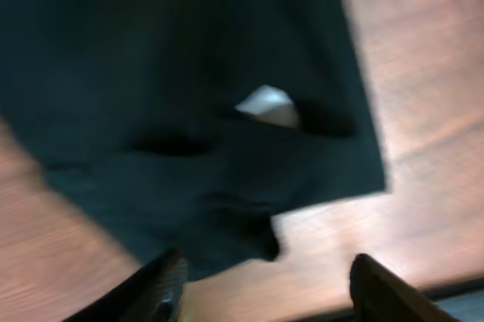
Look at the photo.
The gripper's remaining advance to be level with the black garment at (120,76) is 0.128 m.
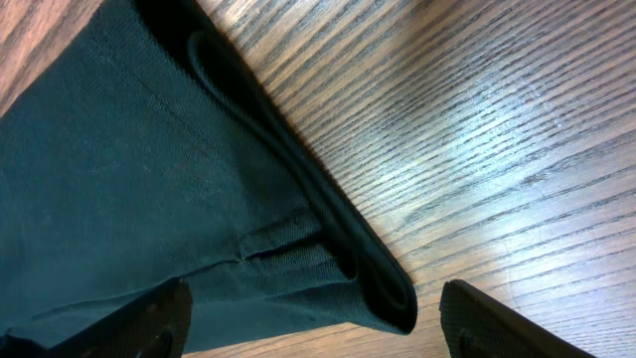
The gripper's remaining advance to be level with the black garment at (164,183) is 0.056 m.
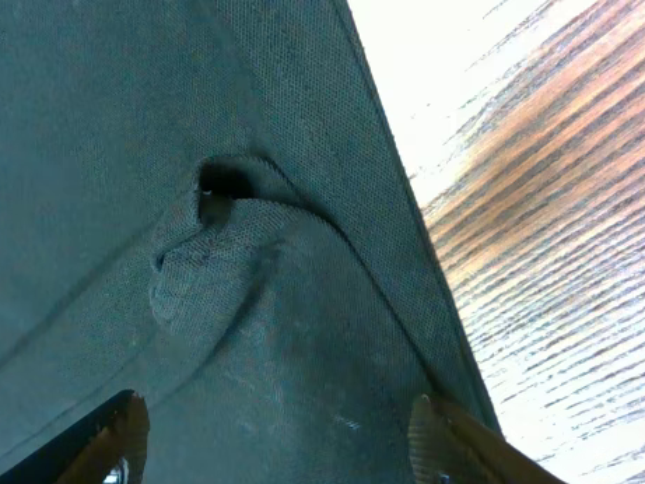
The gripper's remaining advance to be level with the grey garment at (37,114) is 0.104 m.
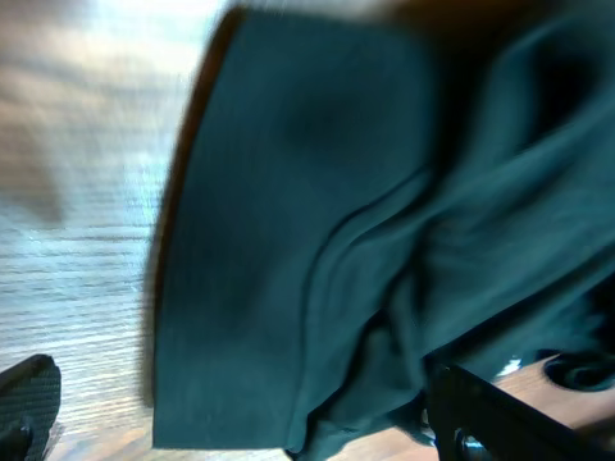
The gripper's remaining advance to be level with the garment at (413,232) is 0.055 m.
